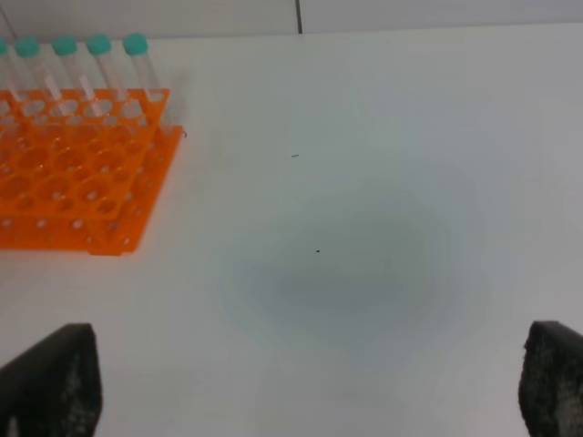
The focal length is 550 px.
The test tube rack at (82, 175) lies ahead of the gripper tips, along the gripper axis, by 37 cm.
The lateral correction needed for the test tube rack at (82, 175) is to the left.
